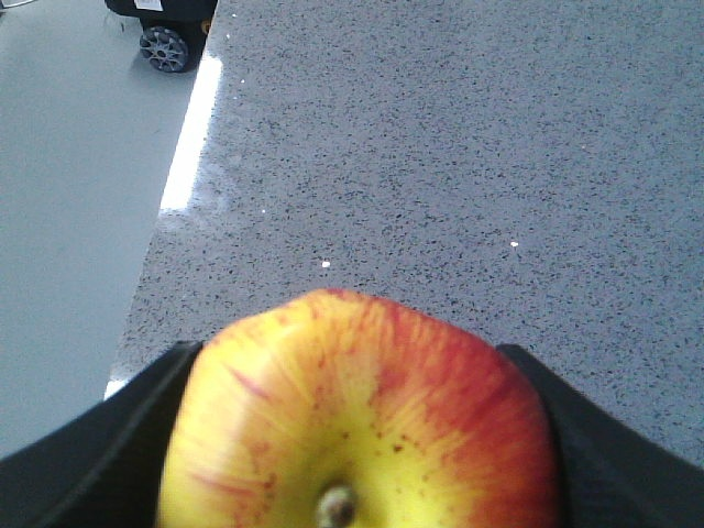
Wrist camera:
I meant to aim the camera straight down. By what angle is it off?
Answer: ~32°
